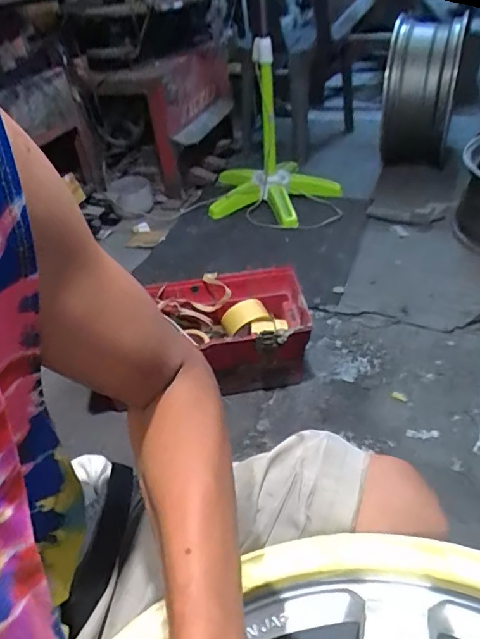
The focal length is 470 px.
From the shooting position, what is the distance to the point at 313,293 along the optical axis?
128.7cm

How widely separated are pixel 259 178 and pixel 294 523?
1.718 metres

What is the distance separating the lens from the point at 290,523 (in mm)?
375

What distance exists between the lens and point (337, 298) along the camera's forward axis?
49.60 inches

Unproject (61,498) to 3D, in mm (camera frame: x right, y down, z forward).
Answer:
(-126, 126, 335)

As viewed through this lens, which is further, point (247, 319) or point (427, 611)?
point (247, 319)

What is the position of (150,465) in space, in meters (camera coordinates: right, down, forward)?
(-0.060, 0.099, 0.320)

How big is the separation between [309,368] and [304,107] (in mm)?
1746

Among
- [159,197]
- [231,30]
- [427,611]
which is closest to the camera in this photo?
[427,611]

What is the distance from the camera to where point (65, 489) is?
34.2 centimetres

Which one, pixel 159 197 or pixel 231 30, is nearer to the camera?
pixel 159 197

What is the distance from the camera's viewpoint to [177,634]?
253 millimetres

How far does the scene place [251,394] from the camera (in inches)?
39.28

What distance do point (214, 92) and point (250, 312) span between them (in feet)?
3.887

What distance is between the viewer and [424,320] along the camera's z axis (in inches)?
44.88

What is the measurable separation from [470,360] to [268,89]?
111.4 cm

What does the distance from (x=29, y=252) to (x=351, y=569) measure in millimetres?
317

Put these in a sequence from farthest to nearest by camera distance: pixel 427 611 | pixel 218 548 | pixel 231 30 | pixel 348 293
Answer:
pixel 231 30 → pixel 348 293 → pixel 427 611 → pixel 218 548

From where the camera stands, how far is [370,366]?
1028 millimetres

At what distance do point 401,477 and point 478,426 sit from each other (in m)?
0.565

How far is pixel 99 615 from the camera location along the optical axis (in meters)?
0.362

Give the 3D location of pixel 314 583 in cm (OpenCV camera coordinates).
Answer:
(5.7, 20.3, 36.4)
